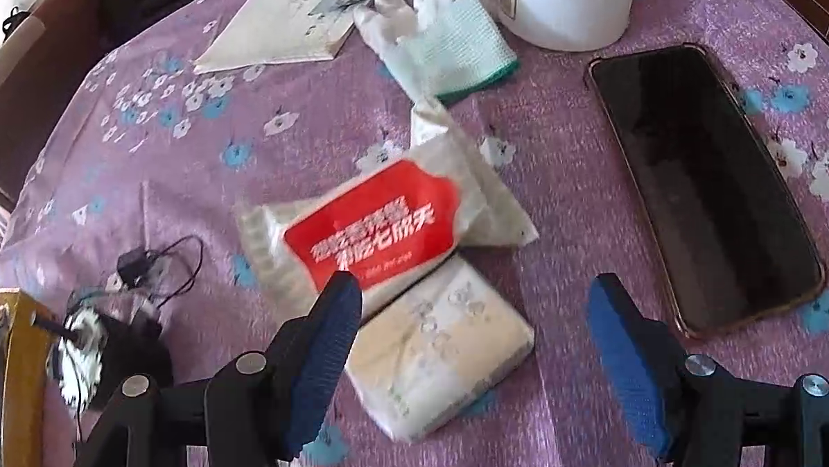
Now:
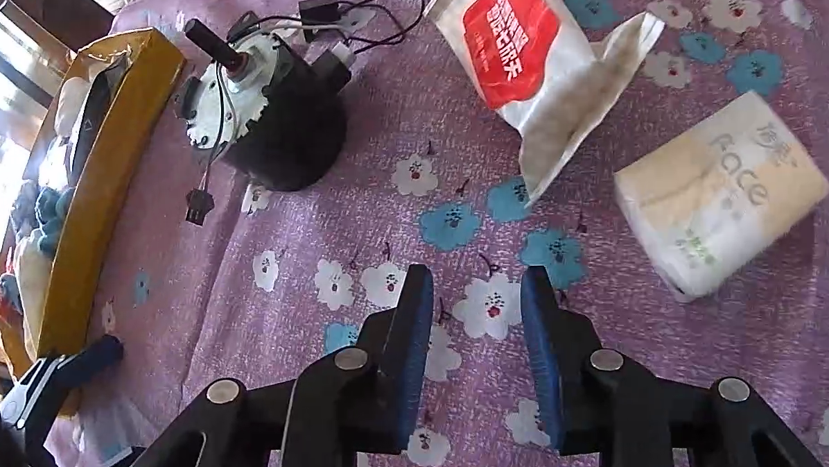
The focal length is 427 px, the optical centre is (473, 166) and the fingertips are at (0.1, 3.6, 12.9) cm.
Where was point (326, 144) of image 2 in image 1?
[159, 384]
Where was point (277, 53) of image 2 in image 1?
[98, 326]
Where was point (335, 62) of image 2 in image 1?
[145, 319]
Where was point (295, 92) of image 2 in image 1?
[121, 352]
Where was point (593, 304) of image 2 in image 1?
out of view
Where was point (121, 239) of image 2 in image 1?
out of view
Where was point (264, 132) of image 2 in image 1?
[108, 389]
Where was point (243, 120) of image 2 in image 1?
[91, 382]
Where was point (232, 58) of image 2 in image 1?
[71, 334]
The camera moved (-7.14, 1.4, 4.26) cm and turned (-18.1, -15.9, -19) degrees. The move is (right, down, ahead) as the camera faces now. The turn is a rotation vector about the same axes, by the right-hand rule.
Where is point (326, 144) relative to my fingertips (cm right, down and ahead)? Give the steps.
Match in image 1: (159, 384)
Lens distortion: too large to triangulate
Depth by eye ~ 18.3 cm
Right of the camera ~ -6.6 cm
Down from the camera ~ -1.0 cm
Offset = (right, down, depth) - fingertips = (-6.6, -1.0, 18.3) - (0.1, 3.6, 12.9) = (-6.7, -4.6, 5.4) cm
Between the fingers? no
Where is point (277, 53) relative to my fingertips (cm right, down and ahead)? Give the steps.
Match in image 1: (98, 326)
Lens distortion: too large to triangulate
Depth by eye ~ 15.5 cm
Right of the camera ~ -7.9 cm
Down from the camera ~ -4.6 cm
Offset = (right, down, depth) - fingertips = (-7.9, -4.6, 15.5) - (0.1, 3.6, 12.9) = (-8.0, -8.2, 2.6) cm
Between the fingers? no
